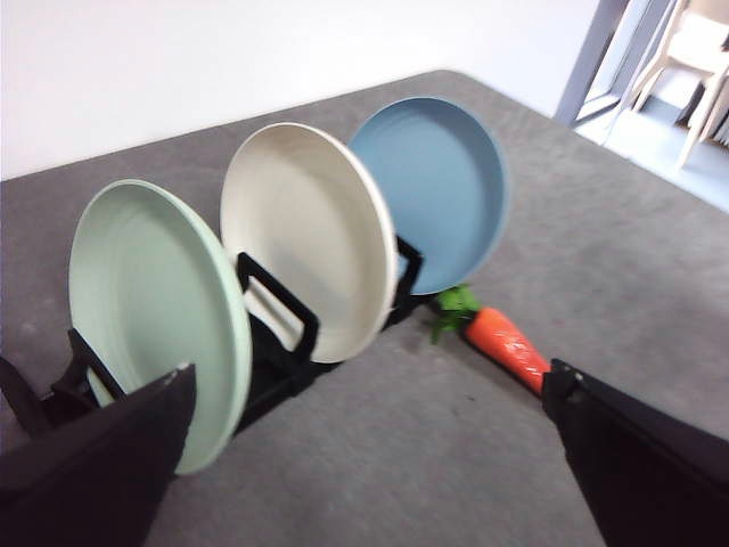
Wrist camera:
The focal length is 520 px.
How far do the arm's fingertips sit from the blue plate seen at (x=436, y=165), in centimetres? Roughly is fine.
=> About 43 centimetres
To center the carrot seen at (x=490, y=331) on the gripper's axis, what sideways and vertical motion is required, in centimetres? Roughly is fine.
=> 12 centimetres right; 16 centimetres down
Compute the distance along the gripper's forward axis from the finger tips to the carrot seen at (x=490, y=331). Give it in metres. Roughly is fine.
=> About 0.34 metres
